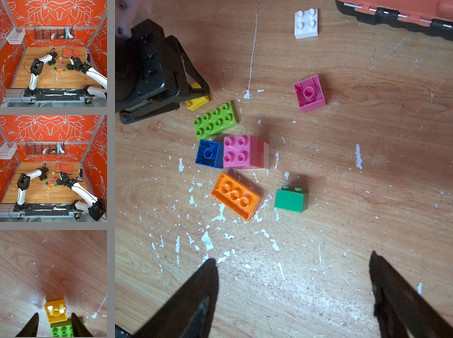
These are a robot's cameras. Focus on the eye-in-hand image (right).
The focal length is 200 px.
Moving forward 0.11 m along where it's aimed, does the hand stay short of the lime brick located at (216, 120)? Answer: Yes.
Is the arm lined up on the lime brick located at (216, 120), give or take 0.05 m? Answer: No.
